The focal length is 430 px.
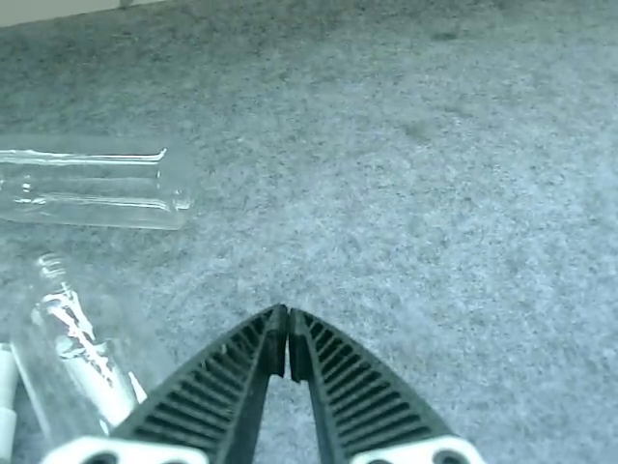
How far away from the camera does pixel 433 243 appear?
204mm

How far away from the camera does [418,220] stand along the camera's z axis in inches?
8.36

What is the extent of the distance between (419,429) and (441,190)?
0.17 meters

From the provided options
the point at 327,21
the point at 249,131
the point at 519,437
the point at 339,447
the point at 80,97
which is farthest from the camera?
the point at 327,21

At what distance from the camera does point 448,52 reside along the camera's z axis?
0.991ft

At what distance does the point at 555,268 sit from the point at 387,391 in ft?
0.47

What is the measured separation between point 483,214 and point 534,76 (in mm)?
129

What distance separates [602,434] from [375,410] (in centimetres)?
12.1

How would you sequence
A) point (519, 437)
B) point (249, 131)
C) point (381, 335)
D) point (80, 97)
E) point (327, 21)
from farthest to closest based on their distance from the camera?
point (327, 21) > point (80, 97) > point (249, 131) > point (381, 335) > point (519, 437)

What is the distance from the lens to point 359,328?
179mm

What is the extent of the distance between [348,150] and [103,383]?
0.16 metres

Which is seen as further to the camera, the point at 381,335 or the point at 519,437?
the point at 381,335

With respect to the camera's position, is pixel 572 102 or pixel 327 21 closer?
pixel 572 102

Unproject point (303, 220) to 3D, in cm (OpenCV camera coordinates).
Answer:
(-0.8, -0.6, 21.4)

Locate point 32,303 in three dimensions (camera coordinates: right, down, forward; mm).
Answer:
(-125, 30, 189)

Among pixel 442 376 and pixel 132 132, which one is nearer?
pixel 442 376

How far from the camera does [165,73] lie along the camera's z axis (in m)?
0.29

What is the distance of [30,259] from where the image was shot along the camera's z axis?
0.668ft

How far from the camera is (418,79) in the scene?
0.28m

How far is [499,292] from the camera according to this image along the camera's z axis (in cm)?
18.7

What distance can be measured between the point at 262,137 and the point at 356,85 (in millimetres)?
76

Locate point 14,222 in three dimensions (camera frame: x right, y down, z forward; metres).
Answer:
(-0.152, -0.005, 0.217)

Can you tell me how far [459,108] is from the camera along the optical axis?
0.27 meters
